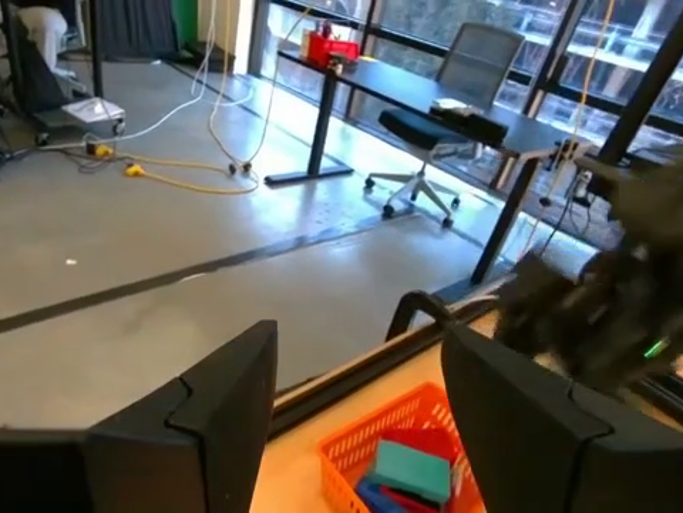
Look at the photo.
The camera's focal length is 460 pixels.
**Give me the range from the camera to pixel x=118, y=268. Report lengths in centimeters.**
about 192.4 cm

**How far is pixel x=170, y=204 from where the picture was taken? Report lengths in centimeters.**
about 247.7 cm

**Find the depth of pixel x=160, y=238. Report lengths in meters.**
about 2.182 m

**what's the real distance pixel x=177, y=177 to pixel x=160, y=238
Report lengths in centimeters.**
about 70.5 cm

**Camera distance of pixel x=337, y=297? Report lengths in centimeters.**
about 213.5 cm

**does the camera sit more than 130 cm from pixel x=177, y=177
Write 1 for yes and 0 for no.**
1

